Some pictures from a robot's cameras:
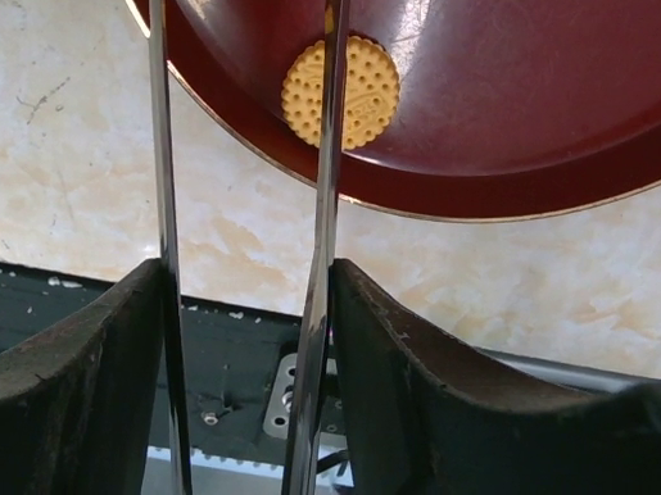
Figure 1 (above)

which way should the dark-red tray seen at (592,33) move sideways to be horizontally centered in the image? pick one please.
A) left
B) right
A) left
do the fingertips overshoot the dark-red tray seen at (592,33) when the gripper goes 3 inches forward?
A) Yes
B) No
B) No
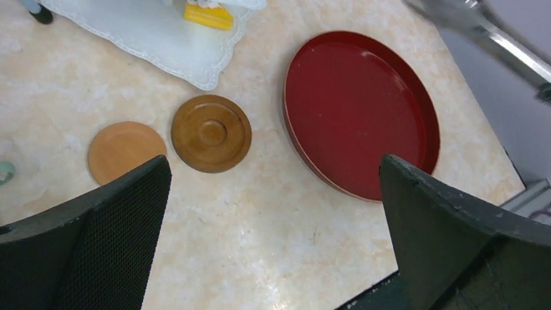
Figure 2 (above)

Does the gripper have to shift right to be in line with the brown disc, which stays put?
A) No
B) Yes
A) No
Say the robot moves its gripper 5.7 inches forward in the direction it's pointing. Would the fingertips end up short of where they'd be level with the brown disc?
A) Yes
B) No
A) Yes
